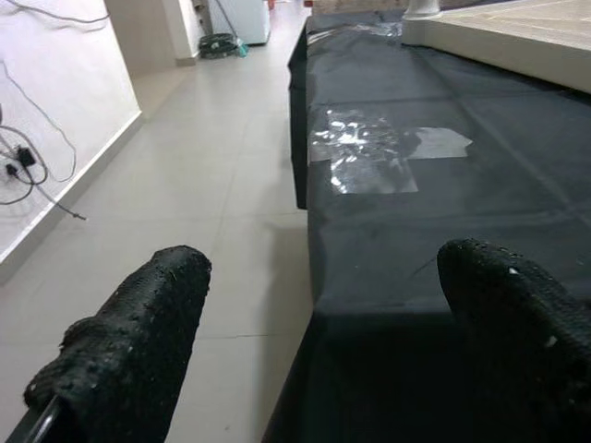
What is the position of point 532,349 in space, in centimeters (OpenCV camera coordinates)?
(4.1, 2.2, 6.6)

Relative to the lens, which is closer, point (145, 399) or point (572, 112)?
point (145, 399)

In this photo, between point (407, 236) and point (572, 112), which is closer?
point (407, 236)

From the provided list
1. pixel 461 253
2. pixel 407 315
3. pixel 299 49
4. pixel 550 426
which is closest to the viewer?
pixel 550 426

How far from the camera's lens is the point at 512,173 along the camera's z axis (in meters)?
0.286

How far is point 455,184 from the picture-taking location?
28.1 centimetres

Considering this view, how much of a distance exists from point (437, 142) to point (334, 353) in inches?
8.73

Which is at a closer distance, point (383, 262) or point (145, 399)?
point (145, 399)

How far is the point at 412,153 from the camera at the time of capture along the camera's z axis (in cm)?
32.1

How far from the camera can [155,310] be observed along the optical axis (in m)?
0.071

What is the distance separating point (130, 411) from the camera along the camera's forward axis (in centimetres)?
6.1

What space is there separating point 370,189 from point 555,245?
0.122 meters

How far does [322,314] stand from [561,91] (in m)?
0.370

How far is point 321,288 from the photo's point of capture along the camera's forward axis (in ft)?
0.699

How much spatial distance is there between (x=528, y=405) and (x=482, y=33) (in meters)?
0.493

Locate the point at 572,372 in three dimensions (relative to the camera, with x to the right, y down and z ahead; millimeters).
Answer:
(42, 23, 58)

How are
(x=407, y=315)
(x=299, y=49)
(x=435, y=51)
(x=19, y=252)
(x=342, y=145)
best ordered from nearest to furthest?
(x=407, y=315)
(x=342, y=145)
(x=435, y=51)
(x=299, y=49)
(x=19, y=252)

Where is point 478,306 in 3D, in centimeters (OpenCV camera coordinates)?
(4.0, 1.9, 8.4)

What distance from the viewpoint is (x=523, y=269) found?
0.075m

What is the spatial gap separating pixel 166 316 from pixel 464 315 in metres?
0.068

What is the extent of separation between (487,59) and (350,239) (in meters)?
0.357

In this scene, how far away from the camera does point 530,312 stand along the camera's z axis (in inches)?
2.64

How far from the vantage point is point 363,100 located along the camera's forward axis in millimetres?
427
